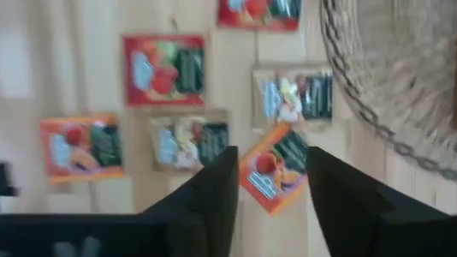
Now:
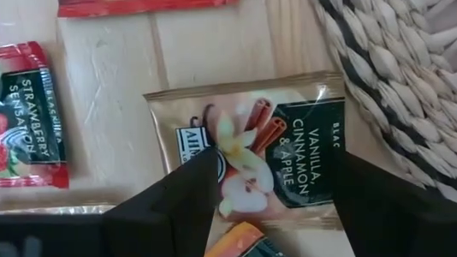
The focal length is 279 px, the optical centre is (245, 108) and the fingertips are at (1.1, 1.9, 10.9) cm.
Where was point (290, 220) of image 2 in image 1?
[305, 127]
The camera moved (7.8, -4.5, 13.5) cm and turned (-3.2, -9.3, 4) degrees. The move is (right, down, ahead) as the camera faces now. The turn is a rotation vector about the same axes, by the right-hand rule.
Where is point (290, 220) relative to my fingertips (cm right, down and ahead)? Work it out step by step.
Same point in image 1: (305, 127)
Lens distortion: small
Corrected for the turn = (305, 127) rotated by (3.2, 9.3, -4) degrees = (355, 106)
Shift in y = 106 - 220 = -114 px
Pixels from centre = 106 - 108 = -2 px
Depth = (focal length · move down - pixels from centre · move ahead) / shift = (279 · (-4.5) - (-2) · 13.5) / (-114) = (-1255.5 - (-27)) / (-114) = -1228.5 / (-114) = 10.8 cm
Right of the camera = (x - centre x) · depth / focal length = (290 - 245) · 10.8 / 279 = 1.7 cm
Down from the camera = (y - centre y) · depth / focal length = (220 - 108) · 10.8 / 279 = 4.3 cm
Offset = (right, down, depth) - fingertips = (1.7, 4.3, 10.8) - (1.1, 1.9, 10.9) = (0.6, 2.4, -0.1) cm
Between the fingers? no
